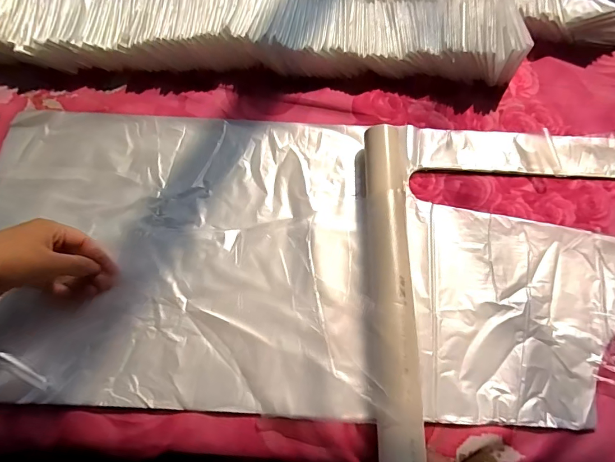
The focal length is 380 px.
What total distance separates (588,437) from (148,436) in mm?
394

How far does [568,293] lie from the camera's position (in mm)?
380

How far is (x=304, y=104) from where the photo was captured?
46.6 centimetres

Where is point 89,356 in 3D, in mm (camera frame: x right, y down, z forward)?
(-206, 118, 382)

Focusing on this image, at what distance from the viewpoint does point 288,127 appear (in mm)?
455

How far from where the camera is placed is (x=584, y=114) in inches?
17.61

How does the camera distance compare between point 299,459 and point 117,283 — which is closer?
point 299,459

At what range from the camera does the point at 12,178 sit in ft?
1.46

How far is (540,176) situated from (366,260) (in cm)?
23.1

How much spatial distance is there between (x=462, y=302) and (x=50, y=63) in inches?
21.48

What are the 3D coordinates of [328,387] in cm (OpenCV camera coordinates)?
(1.9, 14.1, 35.5)

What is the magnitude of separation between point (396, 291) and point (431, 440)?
134 millimetres

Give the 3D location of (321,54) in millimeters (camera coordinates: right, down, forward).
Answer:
(17, -210, 444)

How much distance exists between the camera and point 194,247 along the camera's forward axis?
40.8 centimetres

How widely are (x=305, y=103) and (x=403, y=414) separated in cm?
35.0

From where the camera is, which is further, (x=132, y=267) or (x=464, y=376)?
(x=132, y=267)

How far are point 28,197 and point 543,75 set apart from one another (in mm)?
639

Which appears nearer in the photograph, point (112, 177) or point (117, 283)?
point (117, 283)

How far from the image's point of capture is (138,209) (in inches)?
16.85

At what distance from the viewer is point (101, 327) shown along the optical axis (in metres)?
0.39

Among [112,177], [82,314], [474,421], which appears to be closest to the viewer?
[474,421]

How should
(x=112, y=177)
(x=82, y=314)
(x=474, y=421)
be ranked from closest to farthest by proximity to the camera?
(x=474, y=421)
(x=82, y=314)
(x=112, y=177)

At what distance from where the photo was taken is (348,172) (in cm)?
43.3
